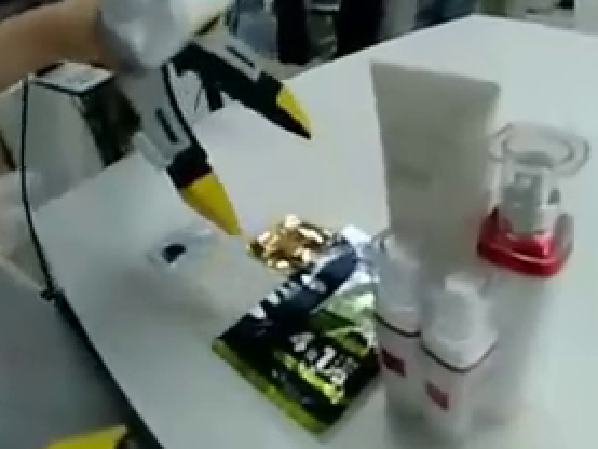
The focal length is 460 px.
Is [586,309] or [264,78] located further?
[264,78]

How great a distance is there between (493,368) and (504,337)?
2.1cm

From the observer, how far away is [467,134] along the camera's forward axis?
0.540ft

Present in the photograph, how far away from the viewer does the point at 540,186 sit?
150mm

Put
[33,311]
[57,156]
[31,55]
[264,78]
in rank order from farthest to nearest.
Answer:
[57,156], [33,311], [264,78], [31,55]

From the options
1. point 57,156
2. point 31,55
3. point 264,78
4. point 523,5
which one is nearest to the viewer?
point 31,55

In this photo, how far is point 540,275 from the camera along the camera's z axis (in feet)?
0.517

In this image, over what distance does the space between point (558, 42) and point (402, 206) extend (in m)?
0.874

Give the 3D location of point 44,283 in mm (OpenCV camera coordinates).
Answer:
(-294, 63, 456)

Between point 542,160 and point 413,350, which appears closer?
point 542,160

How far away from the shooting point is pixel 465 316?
167mm

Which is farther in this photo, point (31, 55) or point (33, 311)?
point (33, 311)

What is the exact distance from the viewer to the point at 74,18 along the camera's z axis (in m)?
0.261

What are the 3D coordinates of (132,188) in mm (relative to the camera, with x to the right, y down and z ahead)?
(-214, -45, 554)

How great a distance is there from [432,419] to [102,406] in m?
0.242

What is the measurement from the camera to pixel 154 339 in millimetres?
337

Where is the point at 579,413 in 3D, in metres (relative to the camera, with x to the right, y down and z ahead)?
(0.159, 0.113, 0.211)

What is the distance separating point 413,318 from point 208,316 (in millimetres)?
201

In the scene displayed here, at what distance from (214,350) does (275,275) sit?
84mm

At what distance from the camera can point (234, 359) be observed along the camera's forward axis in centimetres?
30.4

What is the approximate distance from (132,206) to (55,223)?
0.398ft

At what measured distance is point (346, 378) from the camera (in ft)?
0.890

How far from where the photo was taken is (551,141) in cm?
15.0
